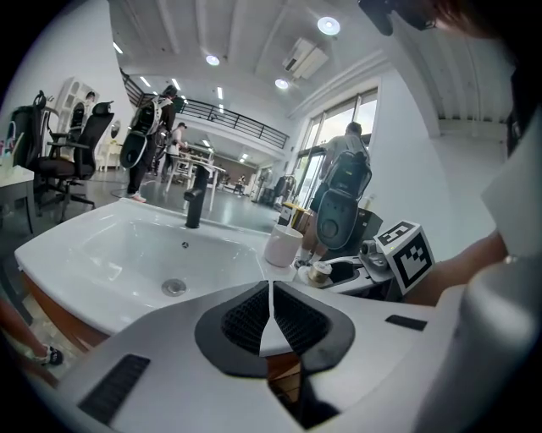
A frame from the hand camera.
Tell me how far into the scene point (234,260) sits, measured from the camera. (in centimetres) 32.0 cm
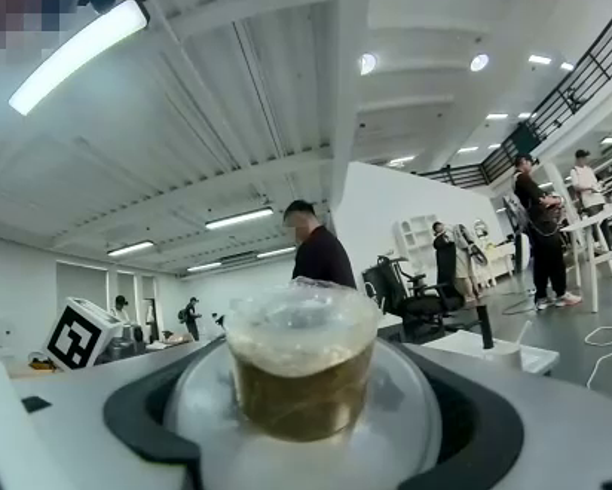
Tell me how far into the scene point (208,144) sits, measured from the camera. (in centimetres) 223.7 cm
